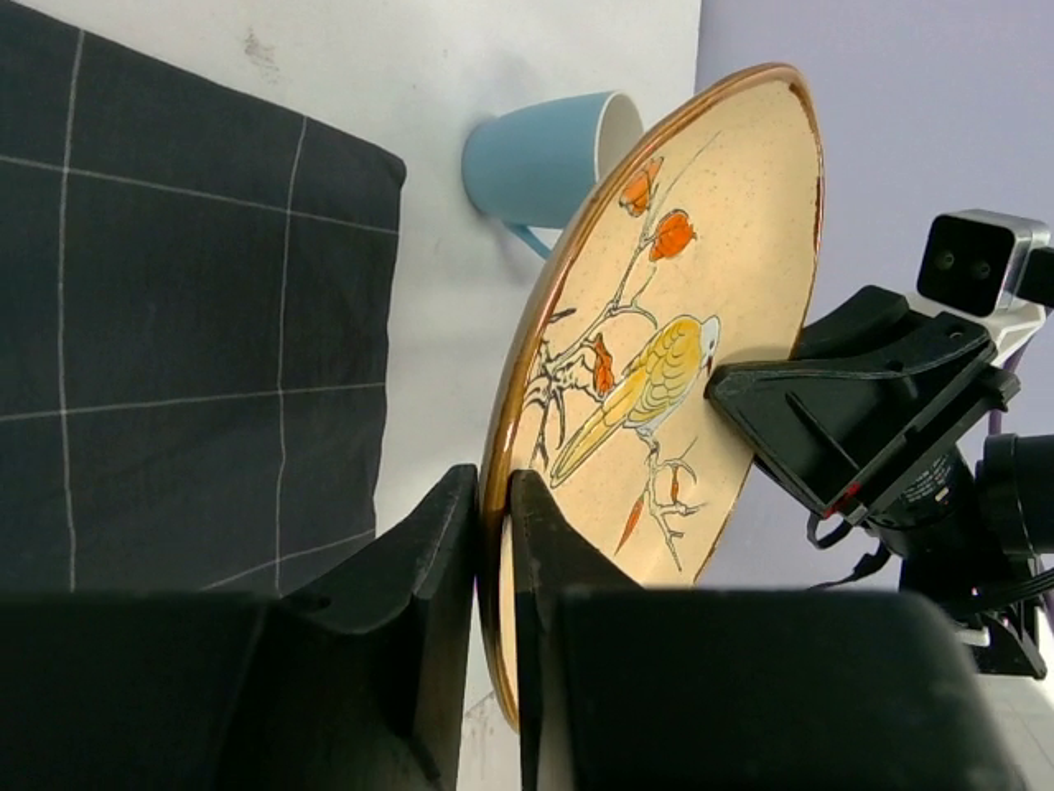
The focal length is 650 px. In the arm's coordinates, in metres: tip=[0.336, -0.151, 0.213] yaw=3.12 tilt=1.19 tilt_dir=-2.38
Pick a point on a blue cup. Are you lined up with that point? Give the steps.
Blue cup: pixel (536, 157)
Where the gripper would land if lowered straight down: (79, 407)
Gap right in the picture ≈ 0.234 m
Gap up in the picture ≈ 0.124 m
Picture right, in the arm's axes = (cos(yaw), sin(yaw)) = (cos(3.12), sin(3.12)) = (-1.000, 0.022)
Picture up, in the arm's axes = (-sin(yaw), cos(yaw)) = (-0.022, -1.000)
Move = gap right × picture right + gap up × picture up = 0.234 × (-1.000, 0.022) + 0.124 × (-0.022, -1.000) = (-0.237, -0.119) m
New position = tip + move = (0.336, -0.151) + (-0.237, -0.119) = (0.099, -0.270) m
Length of the move = √((-0.237)² + (-0.119)²) = 0.265 m
Lined up (within 0.02 m)? 0.265 ≥ 0.02, so no
